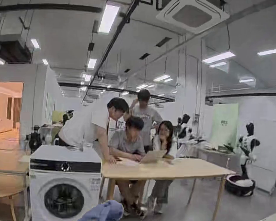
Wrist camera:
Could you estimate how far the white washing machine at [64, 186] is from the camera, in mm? 1124 mm
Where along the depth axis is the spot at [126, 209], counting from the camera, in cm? 182.5 cm
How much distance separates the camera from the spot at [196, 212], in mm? 2110 mm
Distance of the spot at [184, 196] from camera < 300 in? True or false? true
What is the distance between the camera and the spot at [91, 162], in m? 1.207 m
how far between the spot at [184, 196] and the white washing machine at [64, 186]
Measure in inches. 93.1 in
